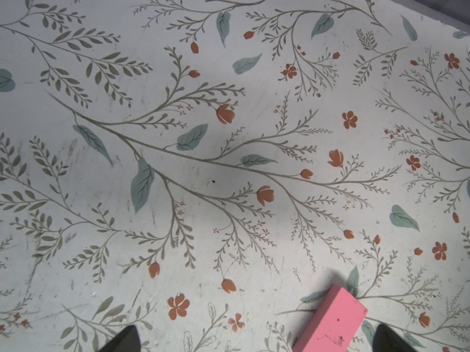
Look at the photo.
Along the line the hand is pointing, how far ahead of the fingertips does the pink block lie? 5.4 cm
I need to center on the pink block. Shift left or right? Right
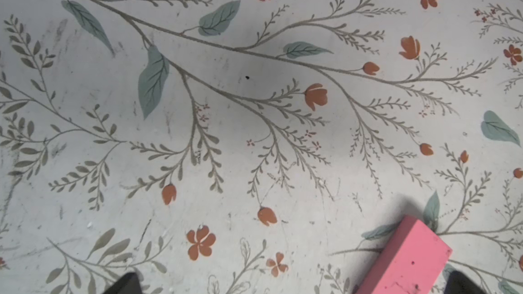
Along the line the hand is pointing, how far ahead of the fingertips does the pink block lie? 5.0 cm
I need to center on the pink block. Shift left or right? Right
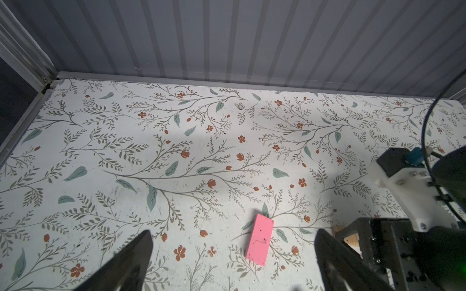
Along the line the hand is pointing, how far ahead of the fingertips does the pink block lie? 8.7 cm
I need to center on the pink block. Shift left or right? Right
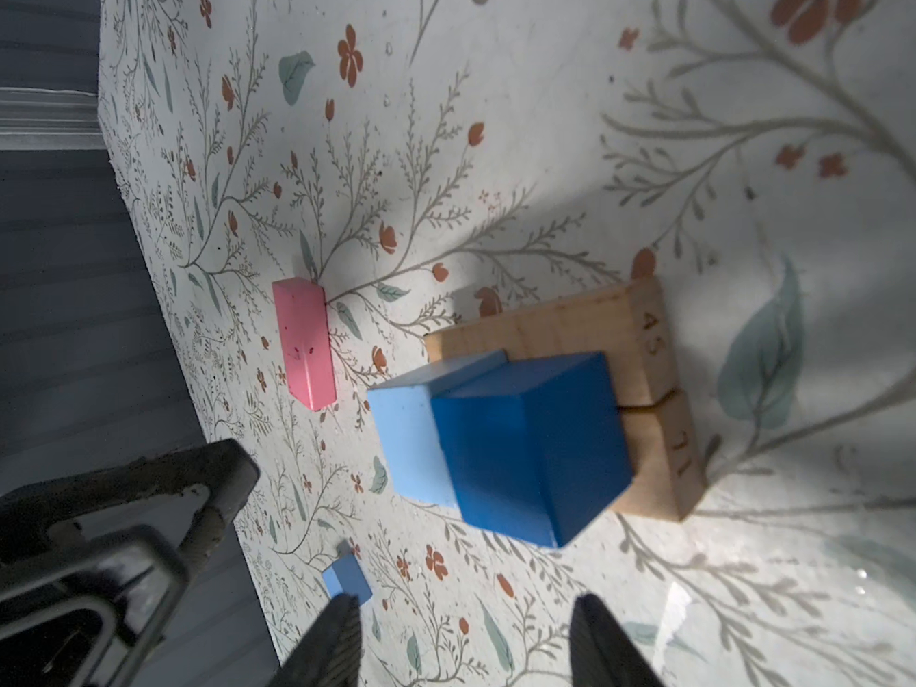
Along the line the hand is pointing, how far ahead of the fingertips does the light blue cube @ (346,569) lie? 14.2 cm
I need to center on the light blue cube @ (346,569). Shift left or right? Left
